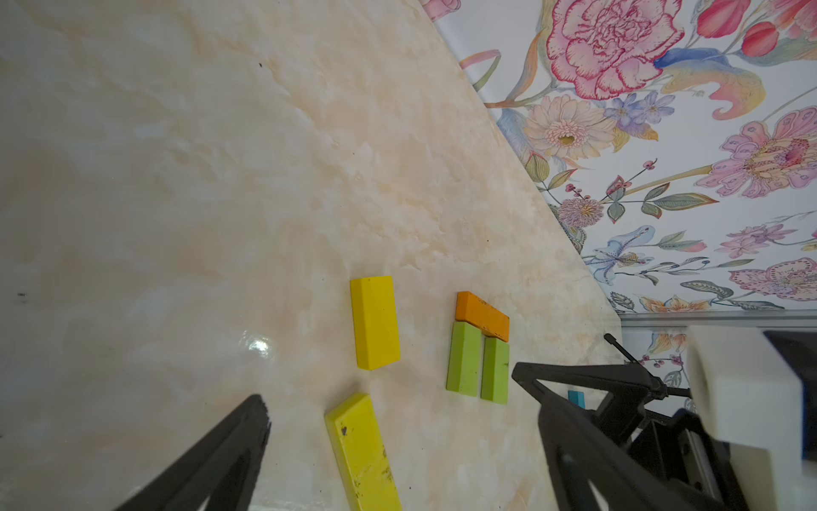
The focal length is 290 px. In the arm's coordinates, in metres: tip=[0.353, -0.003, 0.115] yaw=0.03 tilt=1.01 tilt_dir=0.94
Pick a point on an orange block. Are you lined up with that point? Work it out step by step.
Orange block: at (475, 311)
Where the gripper would land if it went straight down: (279, 377)
Error right in the picture ≈ 0.188 m
Error up in the picture ≈ 0.042 m
Picture right, in the arm's axes = (cos(yaw), sin(yaw)) = (cos(0.03), sin(0.03)) = (1.000, 0.030)
Picture up, in the arm's axes = (-sin(yaw), cos(yaw)) = (-0.030, 1.000)
Move = error right × picture right + error up × picture up = 0.188 × (1.000, 0.030) + 0.042 × (-0.030, 1.000) = (0.187, 0.048) m
Goal = tip + move = (0.353, -0.003) + (0.187, 0.048) = (0.540, 0.045) m
Length of the move = √(0.187² + 0.048²) = 0.193 m
Lined up (within 0.02 m)? 0.193 ≥ 0.02, so no
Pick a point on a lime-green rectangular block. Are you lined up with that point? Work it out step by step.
Lime-green rectangular block: at (466, 336)
Where the gripper would land if it went straight down: (279, 377)
Error right in the picture ≈ 0.171 m
Error up in the picture ≈ 0.020 m
Picture right, in the arm's axes = (cos(yaw), sin(yaw)) = (cos(0.03), sin(0.03)) = (1.000, 0.030)
Picture up, in the arm's axes = (-sin(yaw), cos(yaw)) = (-0.030, 1.000)
Move = error right × picture right + error up × picture up = 0.171 × (1.000, 0.030) + 0.020 × (-0.030, 1.000) = (0.170, 0.025) m
Goal = tip + move = (0.353, -0.003) + (0.170, 0.025) = (0.523, 0.022) m
Length of the move = √(0.170² + 0.025²) = 0.172 m
Lined up (within 0.02 m)? 0.172 ≥ 0.02, so no
